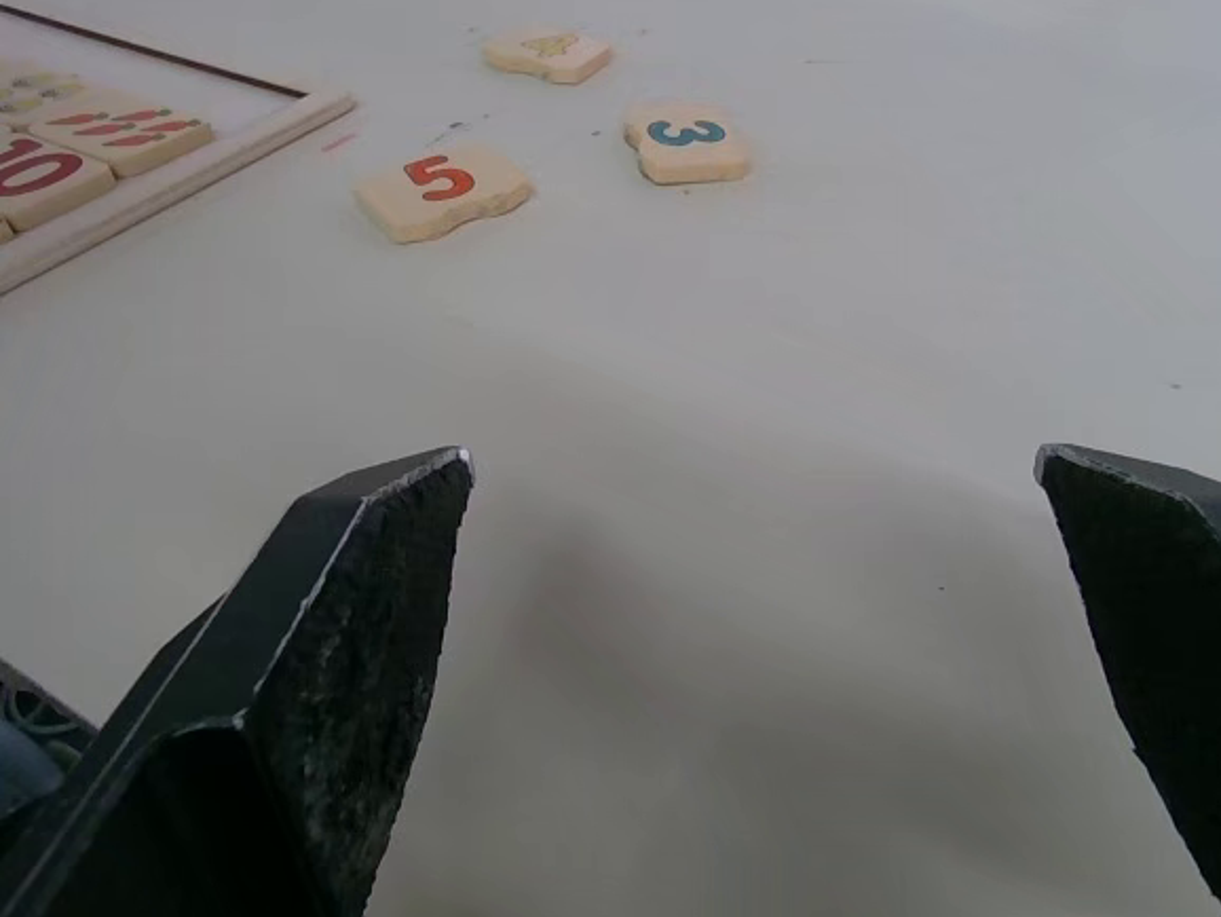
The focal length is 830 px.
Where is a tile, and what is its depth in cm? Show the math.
Pixel: (419, 199)
Opposite edges: (372, 217), (514, 167)
Size in pixels = √((514 − 372)² + (217 − 167)²) = 151 px
Real size ≈ 3.7 cm
Depth = focal length × real size / size in pixels = 830 × 3.7 / 151 = 20.3 cm
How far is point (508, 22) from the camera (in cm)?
28.1
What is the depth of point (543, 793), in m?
0.099
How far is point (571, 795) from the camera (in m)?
0.100
